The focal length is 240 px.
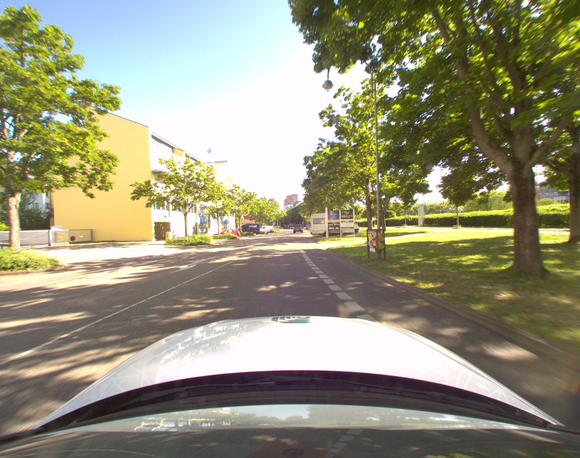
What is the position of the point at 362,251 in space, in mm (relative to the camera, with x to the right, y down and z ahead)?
(3671, 1116, 12078)

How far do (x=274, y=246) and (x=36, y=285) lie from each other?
12.8 metres

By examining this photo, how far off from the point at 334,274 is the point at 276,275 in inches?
73.0

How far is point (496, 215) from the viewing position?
26.9 metres

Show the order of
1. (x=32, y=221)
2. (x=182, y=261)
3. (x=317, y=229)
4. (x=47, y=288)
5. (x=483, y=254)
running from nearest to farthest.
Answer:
(x=47, y=288)
(x=483, y=254)
(x=182, y=261)
(x=317, y=229)
(x=32, y=221)

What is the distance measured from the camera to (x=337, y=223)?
23.7 metres

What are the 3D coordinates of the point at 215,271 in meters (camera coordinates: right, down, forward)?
(-2.67, 1.49, 8.53)

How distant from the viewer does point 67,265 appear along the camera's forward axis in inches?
469

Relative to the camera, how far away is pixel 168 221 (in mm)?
33344

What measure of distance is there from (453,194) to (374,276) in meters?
9.80

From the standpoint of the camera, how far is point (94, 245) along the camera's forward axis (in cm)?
2574

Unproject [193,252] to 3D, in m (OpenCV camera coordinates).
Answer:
(-7.05, 1.69, 17.25)

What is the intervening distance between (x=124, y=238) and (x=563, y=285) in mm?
37082

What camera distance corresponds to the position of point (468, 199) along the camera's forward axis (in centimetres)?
1561

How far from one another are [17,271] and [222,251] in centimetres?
969

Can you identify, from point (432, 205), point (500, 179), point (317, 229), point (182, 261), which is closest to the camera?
point (182, 261)

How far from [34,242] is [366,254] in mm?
42639

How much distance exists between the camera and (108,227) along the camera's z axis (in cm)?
3061

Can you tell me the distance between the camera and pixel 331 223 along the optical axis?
24.0 metres

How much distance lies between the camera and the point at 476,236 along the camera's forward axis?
17.7m

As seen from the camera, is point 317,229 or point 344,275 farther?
point 317,229

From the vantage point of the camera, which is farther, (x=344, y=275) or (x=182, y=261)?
(x=182, y=261)
